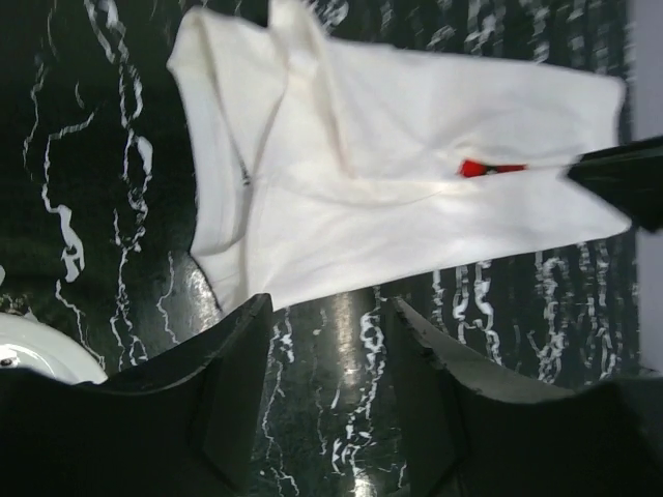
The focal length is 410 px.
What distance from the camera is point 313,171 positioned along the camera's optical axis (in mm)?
360

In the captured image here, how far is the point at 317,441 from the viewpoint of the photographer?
386mm

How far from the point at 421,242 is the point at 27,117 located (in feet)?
1.111

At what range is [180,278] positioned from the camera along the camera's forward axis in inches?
12.51

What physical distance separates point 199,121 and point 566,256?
0.526 metres

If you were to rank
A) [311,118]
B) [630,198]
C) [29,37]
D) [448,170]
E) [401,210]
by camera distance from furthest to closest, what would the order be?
[448,170]
[401,210]
[311,118]
[630,198]
[29,37]

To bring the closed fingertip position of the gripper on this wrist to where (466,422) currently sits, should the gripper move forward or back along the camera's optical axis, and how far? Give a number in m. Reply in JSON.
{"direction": "back", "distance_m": 0.095}

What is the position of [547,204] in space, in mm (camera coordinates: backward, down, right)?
(-537, -64, 287)

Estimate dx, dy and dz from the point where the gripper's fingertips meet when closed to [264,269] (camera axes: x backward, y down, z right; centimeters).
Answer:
(-18.5, -0.5, -5.5)

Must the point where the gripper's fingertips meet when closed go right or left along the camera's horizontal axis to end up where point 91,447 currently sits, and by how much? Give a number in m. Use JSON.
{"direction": "left", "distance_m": 0.023}

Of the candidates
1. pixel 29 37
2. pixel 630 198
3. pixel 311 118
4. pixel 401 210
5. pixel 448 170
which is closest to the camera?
pixel 29 37

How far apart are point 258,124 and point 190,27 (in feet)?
0.287

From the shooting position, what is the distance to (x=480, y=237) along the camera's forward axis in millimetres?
465

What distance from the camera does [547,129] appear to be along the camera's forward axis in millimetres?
540

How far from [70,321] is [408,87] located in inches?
14.48

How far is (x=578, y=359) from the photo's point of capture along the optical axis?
60.7cm

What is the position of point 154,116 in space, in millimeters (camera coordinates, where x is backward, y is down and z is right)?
(-304, -103, -135)

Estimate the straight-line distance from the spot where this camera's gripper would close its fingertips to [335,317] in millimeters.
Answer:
244

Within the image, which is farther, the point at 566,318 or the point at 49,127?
the point at 566,318

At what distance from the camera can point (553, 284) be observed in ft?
1.859

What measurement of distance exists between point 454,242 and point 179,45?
31.8 centimetres

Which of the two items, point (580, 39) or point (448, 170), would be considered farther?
point (580, 39)

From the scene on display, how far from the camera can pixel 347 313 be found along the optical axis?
1.303 feet

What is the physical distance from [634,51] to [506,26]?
326 mm

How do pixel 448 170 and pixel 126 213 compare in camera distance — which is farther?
pixel 448 170

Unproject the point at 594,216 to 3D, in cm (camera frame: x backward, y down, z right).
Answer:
(-59.4, -5.3, 38.8)

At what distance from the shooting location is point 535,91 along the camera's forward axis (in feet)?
1.725
